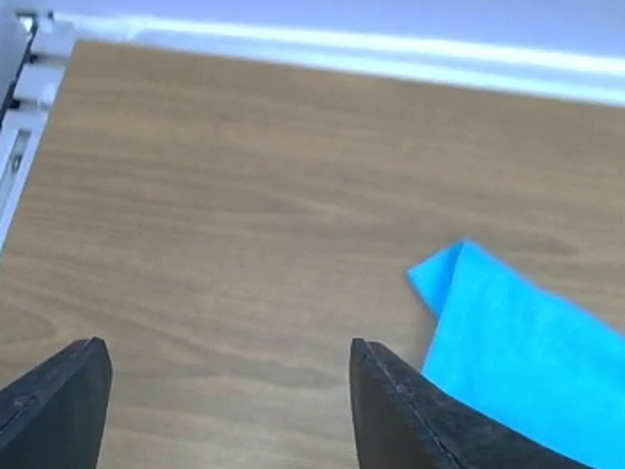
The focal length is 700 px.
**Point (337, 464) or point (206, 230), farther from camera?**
point (206, 230)

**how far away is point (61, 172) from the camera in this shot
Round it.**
approximately 0.34 metres

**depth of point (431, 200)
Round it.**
approximately 0.32 metres

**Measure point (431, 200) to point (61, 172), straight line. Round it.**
approximately 0.18 metres

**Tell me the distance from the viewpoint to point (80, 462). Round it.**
approximately 0.12 metres

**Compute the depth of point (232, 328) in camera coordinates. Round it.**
approximately 0.31 metres

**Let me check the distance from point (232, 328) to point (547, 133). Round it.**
approximately 0.17 metres

